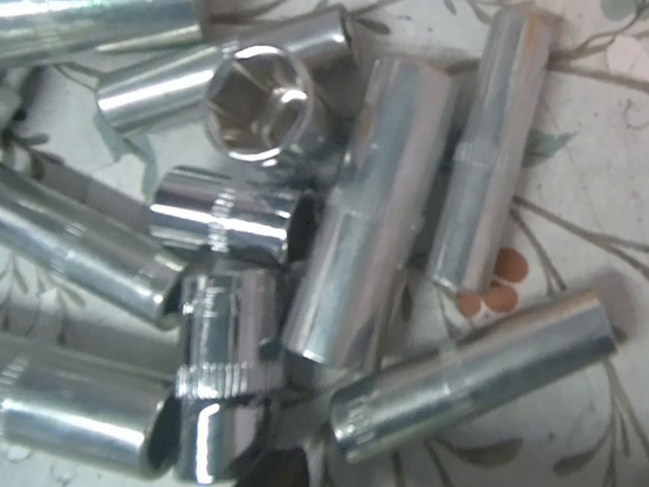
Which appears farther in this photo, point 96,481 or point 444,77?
point 96,481

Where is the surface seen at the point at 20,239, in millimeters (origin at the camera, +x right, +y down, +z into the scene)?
(-52, -2, 129)

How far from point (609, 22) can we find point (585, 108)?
17 mm

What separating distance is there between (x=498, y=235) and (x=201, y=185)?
2.07 inches

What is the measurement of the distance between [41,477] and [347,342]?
62mm

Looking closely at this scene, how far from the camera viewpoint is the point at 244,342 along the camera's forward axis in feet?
0.371

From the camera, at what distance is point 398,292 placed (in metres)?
0.113

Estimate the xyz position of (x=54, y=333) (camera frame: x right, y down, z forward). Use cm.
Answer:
(-4.8, 1.4, 13.7)

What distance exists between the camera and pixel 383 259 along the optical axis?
109 millimetres

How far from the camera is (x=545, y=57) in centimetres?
10.5

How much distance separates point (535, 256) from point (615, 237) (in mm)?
15

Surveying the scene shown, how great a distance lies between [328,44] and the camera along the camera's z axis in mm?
114

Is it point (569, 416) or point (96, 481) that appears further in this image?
point (96, 481)

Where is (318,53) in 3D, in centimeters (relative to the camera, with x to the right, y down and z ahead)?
(-0.1, -3.3, 11.5)

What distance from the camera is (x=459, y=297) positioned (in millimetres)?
111

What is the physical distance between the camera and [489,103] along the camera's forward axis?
0.106 m

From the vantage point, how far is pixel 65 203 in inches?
5.11

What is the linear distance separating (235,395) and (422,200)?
0.043m

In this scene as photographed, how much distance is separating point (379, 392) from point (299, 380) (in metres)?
0.017

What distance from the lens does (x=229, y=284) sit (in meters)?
0.112
